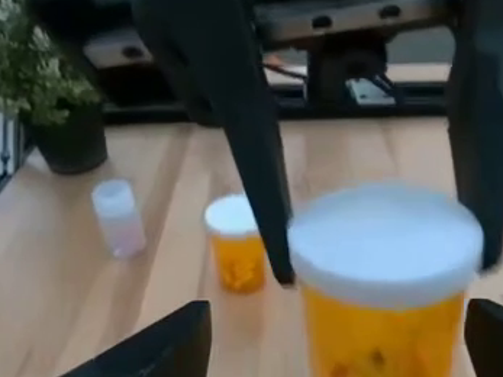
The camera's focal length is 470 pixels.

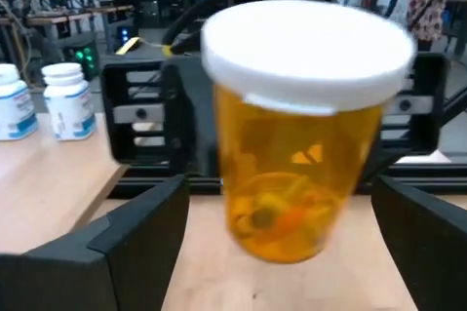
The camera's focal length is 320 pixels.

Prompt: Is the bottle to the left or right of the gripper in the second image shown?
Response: Left.

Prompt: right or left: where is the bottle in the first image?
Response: Right.

